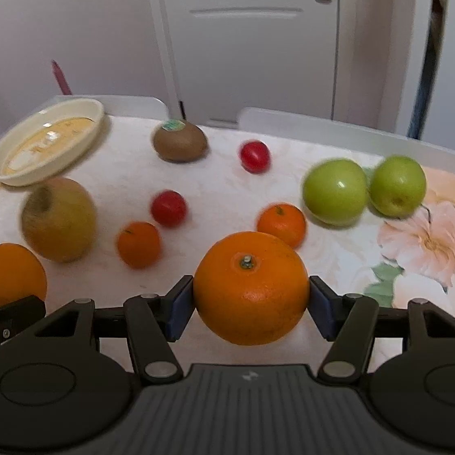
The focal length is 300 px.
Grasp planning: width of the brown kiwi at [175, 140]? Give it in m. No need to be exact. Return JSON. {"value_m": 0.04}
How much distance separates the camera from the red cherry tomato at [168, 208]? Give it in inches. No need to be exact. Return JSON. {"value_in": 9}
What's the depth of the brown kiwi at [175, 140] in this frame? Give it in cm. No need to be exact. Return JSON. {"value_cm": 30}
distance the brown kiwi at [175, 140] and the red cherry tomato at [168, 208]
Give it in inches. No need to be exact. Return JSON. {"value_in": 4}
